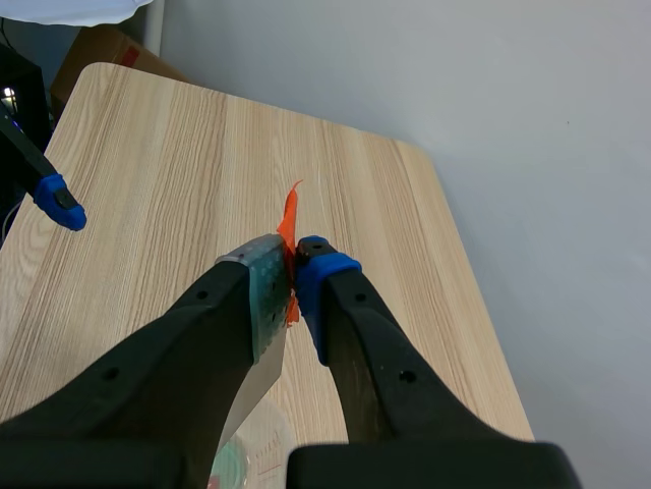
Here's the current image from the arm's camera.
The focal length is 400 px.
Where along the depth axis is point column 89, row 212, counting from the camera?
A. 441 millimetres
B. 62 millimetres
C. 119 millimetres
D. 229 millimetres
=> A
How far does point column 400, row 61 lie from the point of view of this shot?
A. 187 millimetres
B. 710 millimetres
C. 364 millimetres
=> B
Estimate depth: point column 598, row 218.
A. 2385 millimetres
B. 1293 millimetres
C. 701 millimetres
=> C
